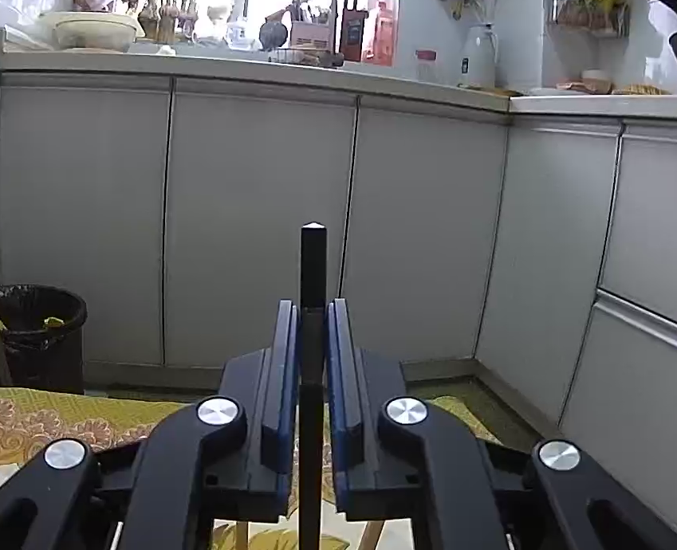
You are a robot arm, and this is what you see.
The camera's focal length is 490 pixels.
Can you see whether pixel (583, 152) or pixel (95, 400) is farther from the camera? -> Pixel (583, 152).
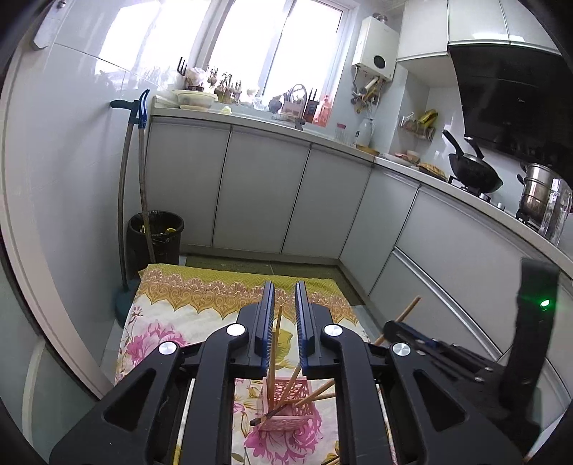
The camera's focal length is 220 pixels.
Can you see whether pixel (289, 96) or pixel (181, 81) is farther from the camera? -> Pixel (289, 96).
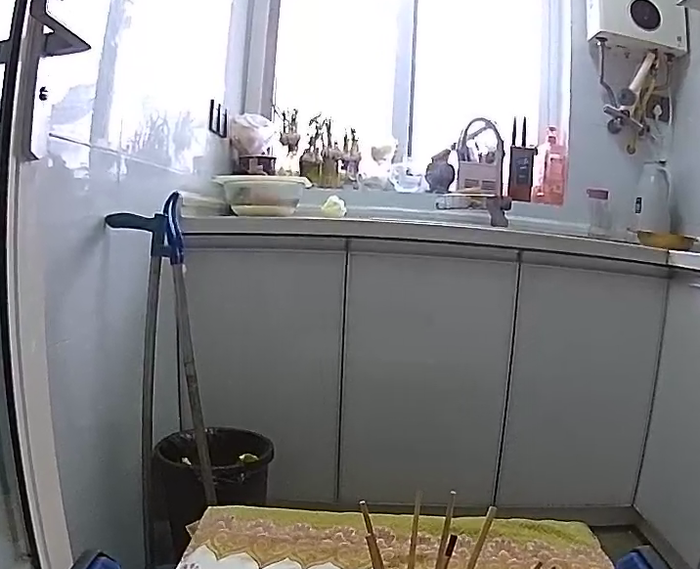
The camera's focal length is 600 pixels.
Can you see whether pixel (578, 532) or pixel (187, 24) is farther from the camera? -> Pixel (187, 24).
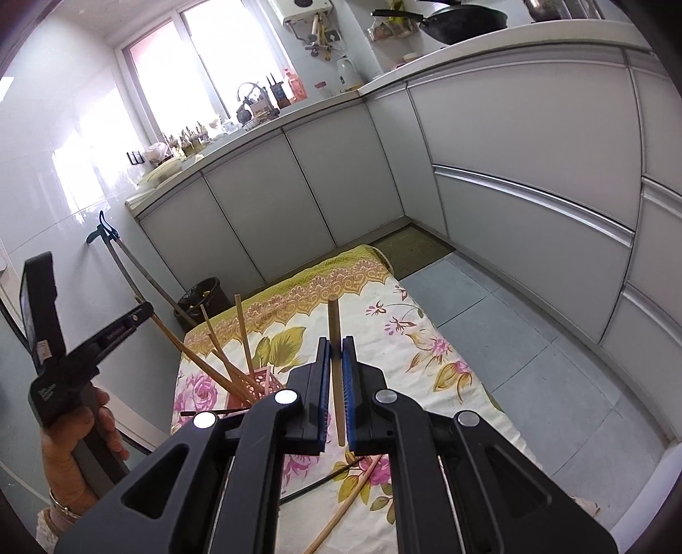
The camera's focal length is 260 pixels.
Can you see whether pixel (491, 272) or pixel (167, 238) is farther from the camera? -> Pixel (167, 238).
